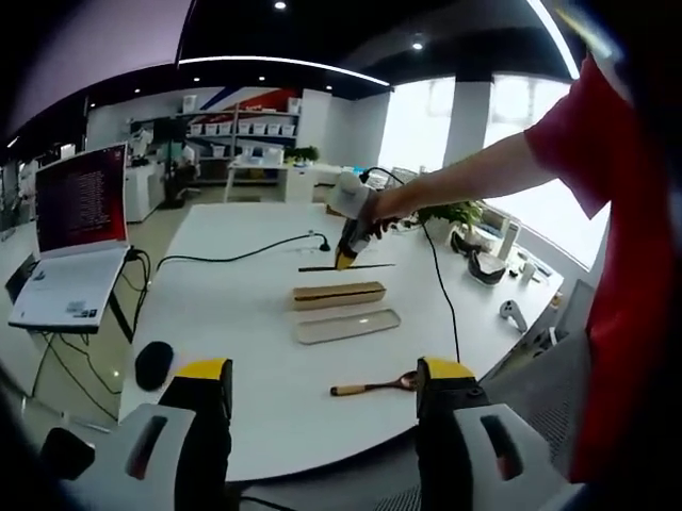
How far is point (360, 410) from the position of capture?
0.290m

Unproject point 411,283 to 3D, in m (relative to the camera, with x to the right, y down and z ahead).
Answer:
(0.237, 0.078, 0.654)

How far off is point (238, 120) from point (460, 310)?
592.5cm

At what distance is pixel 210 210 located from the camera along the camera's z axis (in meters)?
0.963

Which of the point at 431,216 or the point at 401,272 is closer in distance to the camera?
the point at 401,272

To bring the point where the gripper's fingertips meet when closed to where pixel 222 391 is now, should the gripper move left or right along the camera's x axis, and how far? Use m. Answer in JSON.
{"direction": "left", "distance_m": 0.044}

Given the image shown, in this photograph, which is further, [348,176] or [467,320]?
[467,320]

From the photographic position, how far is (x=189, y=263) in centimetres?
55.7

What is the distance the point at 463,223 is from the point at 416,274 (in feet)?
1.654

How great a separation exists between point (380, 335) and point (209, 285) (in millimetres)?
420

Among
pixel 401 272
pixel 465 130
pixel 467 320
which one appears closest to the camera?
pixel 467 320

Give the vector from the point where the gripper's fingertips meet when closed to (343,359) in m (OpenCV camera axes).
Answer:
(0.020, 0.134, 0.257)

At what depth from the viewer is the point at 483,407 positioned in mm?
56

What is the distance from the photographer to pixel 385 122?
13.723 feet

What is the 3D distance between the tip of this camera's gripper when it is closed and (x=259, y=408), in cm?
24.8

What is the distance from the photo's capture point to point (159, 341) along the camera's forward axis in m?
0.312

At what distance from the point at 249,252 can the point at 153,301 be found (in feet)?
1.104

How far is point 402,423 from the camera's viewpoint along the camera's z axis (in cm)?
27.0

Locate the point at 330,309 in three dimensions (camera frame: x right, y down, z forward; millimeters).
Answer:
(-7, 116, 501)

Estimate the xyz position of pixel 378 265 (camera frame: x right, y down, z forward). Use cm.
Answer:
(14.7, 2.5, 73.0)

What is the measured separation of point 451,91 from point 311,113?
11.885 feet

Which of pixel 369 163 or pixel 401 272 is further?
pixel 369 163

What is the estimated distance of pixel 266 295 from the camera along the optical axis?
19.97 inches

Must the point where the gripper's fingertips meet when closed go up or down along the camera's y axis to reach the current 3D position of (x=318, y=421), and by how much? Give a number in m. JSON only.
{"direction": "down", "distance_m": 0.188}

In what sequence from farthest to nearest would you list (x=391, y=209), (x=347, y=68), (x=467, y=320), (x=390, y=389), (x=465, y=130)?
(x=347, y=68) > (x=465, y=130) > (x=467, y=320) > (x=391, y=209) > (x=390, y=389)

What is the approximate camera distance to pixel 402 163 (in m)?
3.894

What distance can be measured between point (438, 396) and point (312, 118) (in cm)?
620.3
